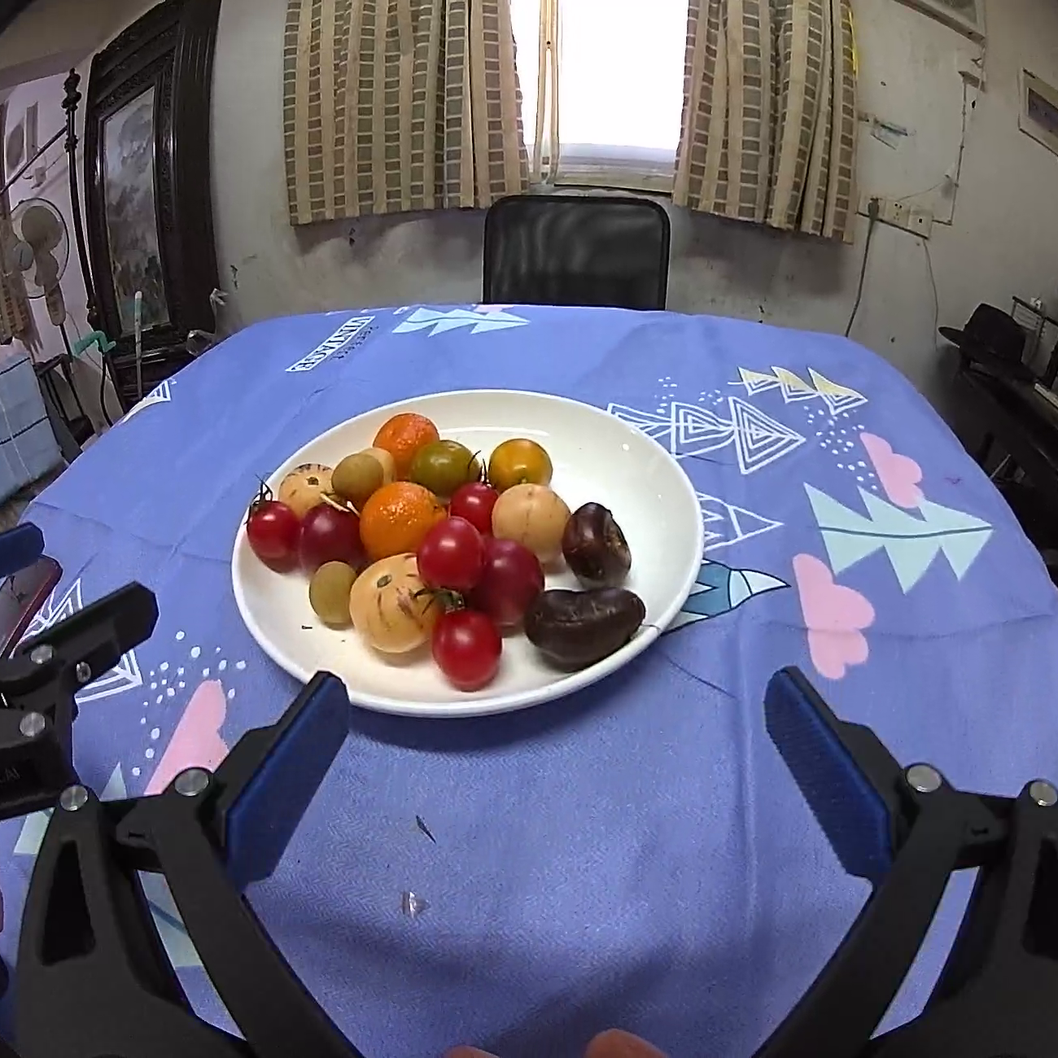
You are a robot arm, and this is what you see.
Is the tiny metal screw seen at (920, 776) supposed to come closer to the camera or go farther from the camera to get to the cherry tomato seen at (464, 644)?
Farther.

Toward the orange seen at (400, 512): must the white plate seen at (608, 465) shift left or right in the frame?
Left.

Is the cherry tomato seen at (464, 644) too big across to fit between gripper fingers set to 10 mm?
Yes.

To move the orange seen at (400, 512) onto the spot where the cherry tomato seen at (464, 644) is, which way and how far in camera left/right, up/down and forward/back? Answer in millimetres. Roughly is fine.
38 mm right, 55 mm down, 38 mm back.

Pretend the robot grabs the tiny metal screw and brings it to the orange seen at (400, 512). Does the gripper carry it left or right in the frame?
Left.

In this wrist-camera image, is the cherry tomato seen at (464, 644) closer to the camera than the white plate seen at (608, 465) or farther from it?
Closer.

Looking from the tiny metal screw in the image, is the orange seen at (400, 512) up or down?
Up.

